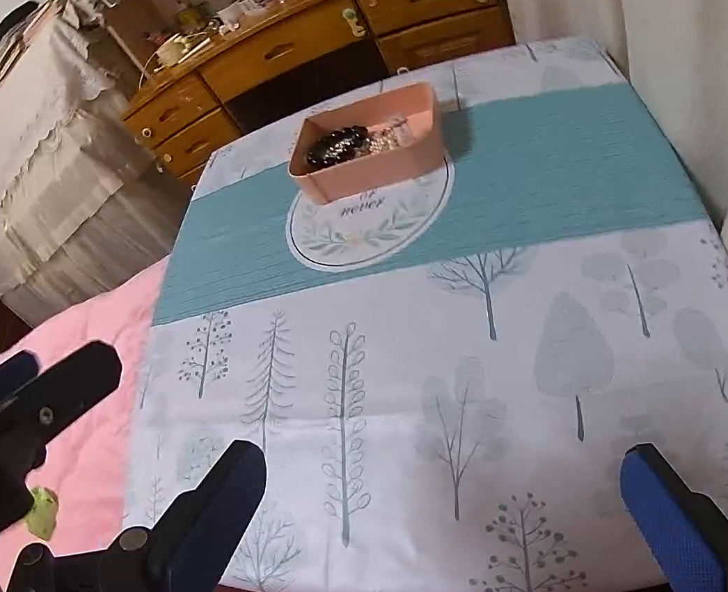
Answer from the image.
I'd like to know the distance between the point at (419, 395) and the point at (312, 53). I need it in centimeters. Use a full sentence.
The point at (419, 395) and the point at (312, 53) are 109.8 cm apart.
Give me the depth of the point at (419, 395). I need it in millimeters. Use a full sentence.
The point at (419, 395) lies at roughly 343 mm from the camera.
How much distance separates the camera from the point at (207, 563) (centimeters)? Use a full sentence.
Relative to the camera, the point at (207, 563) sits at a depth of 7.6 cm.
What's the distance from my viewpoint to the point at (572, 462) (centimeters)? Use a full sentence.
Seen from the camera, the point at (572, 462) lies at a depth of 26.4 cm.
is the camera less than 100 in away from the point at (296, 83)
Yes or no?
Yes.
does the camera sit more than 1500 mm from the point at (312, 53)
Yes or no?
No.
